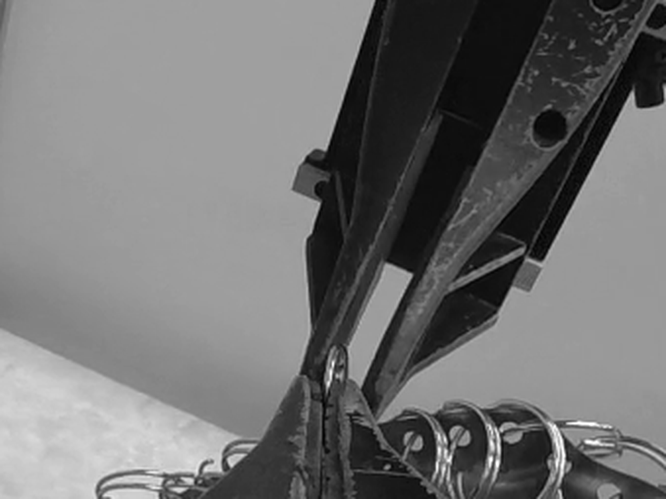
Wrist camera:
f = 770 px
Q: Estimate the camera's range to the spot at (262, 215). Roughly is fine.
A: approx. 78 cm
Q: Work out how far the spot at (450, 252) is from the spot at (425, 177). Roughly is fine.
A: approx. 4 cm
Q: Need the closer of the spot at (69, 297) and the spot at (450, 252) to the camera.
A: the spot at (450, 252)
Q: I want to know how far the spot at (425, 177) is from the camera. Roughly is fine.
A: approx. 21 cm
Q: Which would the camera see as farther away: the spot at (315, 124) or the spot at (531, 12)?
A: the spot at (315, 124)
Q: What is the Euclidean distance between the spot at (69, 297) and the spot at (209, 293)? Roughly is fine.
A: approx. 17 cm
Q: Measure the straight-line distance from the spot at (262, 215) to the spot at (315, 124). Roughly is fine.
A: approx. 10 cm
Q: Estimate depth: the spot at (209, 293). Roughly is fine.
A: approx. 80 cm
